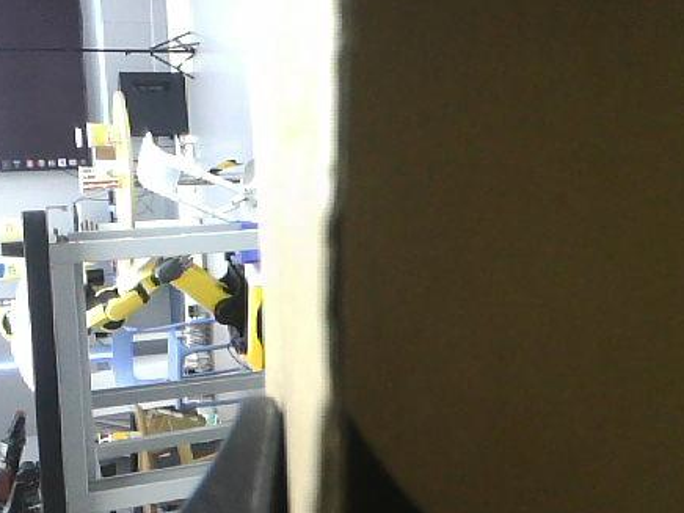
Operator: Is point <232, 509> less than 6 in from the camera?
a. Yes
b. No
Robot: a
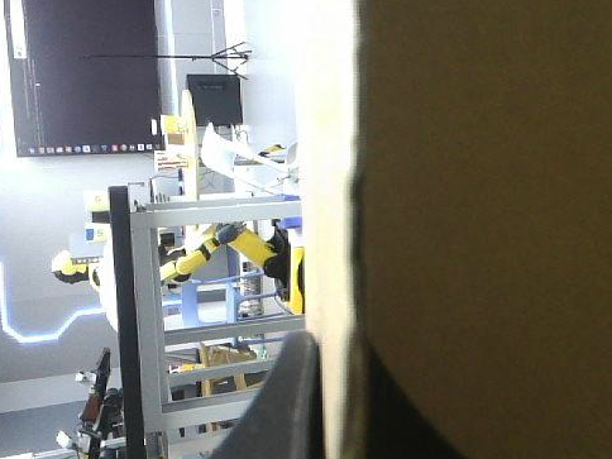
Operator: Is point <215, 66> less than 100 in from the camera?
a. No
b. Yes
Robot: a
